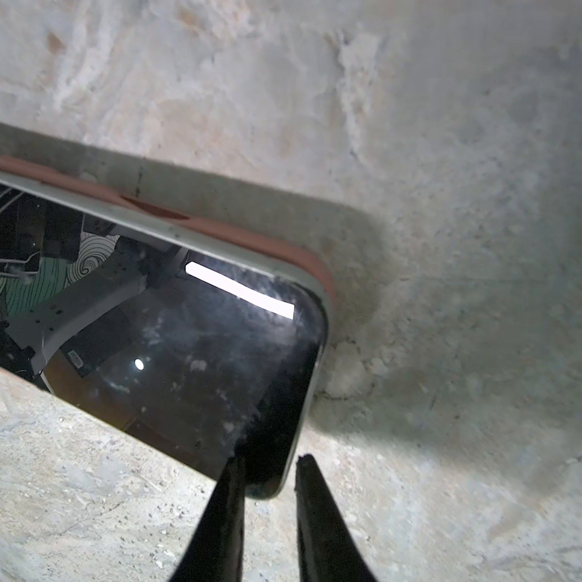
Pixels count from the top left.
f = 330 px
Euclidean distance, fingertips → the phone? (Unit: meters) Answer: Approximately 0.053 m.
